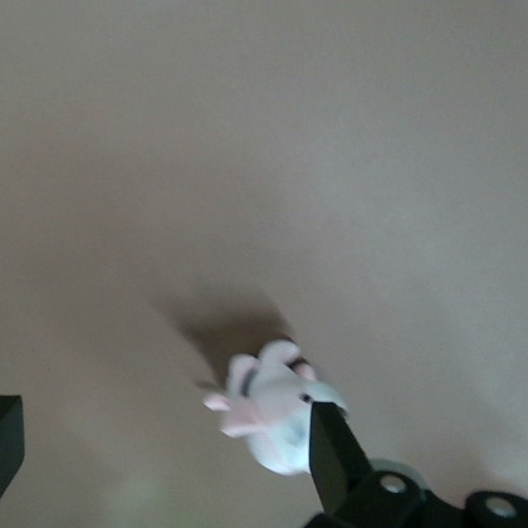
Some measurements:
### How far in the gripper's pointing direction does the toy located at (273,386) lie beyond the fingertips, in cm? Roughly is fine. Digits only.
39

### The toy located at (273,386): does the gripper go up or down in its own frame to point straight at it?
down

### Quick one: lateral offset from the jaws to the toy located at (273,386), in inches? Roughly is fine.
4 right

